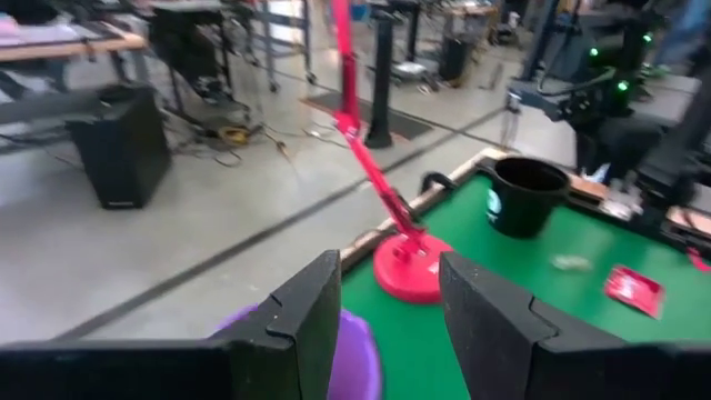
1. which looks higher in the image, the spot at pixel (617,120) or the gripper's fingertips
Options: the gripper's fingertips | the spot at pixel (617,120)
the spot at pixel (617,120)
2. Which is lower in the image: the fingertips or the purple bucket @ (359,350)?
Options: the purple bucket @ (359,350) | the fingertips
the purple bucket @ (359,350)
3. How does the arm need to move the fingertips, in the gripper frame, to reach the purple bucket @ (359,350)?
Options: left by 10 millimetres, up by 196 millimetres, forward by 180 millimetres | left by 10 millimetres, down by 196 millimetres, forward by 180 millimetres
left by 10 millimetres, down by 196 millimetres, forward by 180 millimetres
